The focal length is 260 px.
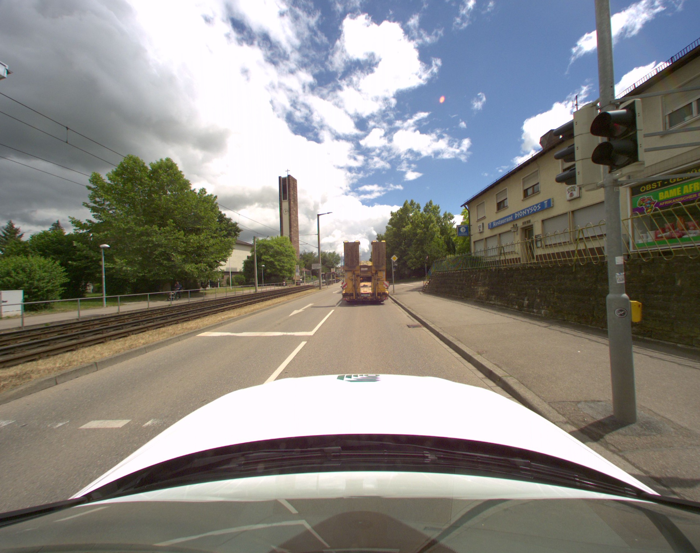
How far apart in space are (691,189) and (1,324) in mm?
25932

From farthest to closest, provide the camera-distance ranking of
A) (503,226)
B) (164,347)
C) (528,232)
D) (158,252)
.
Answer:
(158,252), (503,226), (528,232), (164,347)

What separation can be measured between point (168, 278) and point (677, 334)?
28.6 meters

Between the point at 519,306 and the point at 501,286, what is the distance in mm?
1320

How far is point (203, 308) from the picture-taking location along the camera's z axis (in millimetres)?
15073

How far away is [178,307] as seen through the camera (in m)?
17.4

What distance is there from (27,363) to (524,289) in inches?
515

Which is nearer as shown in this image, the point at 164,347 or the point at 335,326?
the point at 164,347

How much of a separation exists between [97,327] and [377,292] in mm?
11986

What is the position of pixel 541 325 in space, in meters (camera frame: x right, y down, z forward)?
(4.58, 1.23, 6.43)

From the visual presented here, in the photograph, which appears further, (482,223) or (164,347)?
(482,223)

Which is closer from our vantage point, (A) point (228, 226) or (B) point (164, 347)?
(B) point (164, 347)

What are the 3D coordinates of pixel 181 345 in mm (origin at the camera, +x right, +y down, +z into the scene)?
(-4088, 1652, 6184)

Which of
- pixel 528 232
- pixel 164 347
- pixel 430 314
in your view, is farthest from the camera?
pixel 528 232

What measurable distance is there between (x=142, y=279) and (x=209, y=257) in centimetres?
747

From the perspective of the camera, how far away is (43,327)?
31.9ft

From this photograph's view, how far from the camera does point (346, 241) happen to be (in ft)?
45.7

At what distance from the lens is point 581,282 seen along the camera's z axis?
6532 mm

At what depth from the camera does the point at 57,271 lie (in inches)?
587

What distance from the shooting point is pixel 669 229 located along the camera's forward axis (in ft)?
29.3

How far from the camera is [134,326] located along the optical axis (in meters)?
10.3

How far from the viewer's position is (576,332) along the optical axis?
5.62 meters

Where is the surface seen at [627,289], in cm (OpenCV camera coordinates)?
(564, 31, 541)
